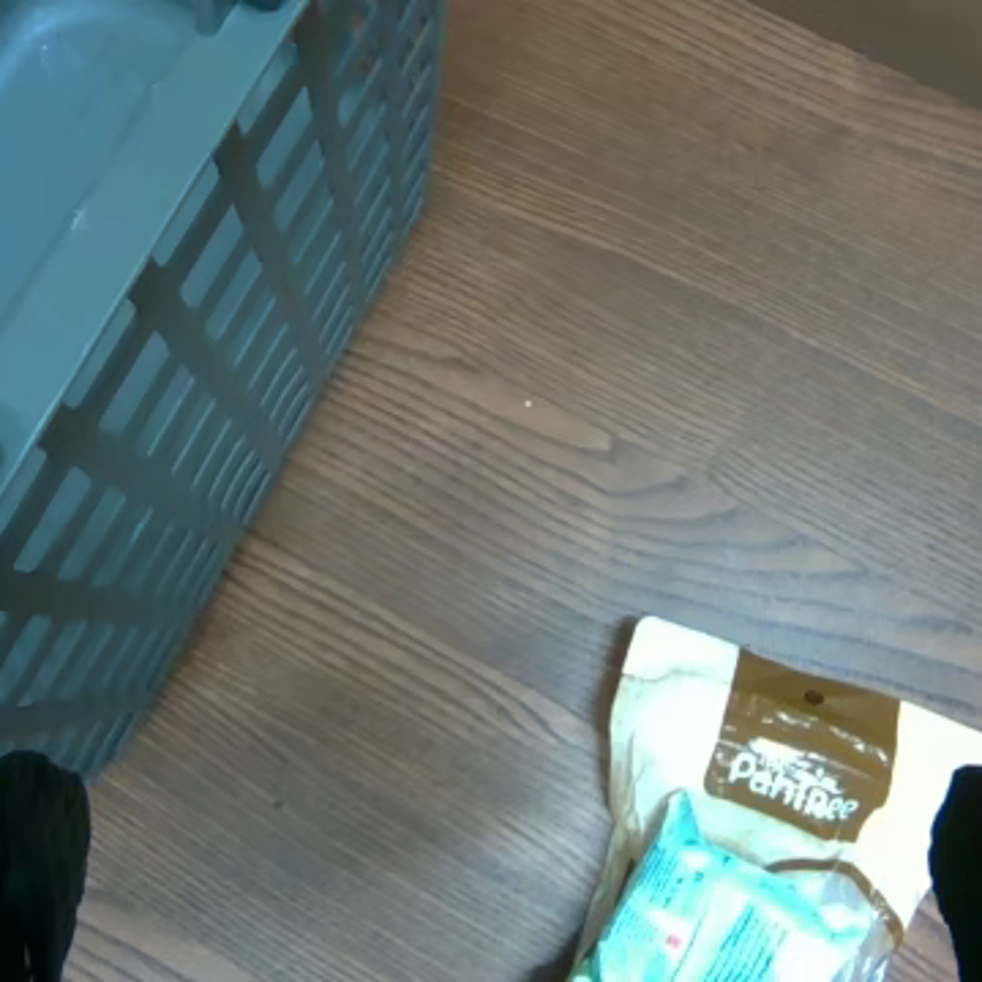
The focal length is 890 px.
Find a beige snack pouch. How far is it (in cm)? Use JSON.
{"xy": [784, 767], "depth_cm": 35.5}
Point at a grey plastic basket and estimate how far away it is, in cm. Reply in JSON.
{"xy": [20, 219], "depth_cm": 42.7}
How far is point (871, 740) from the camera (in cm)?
36.0
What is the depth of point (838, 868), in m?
0.347
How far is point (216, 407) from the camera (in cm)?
28.2
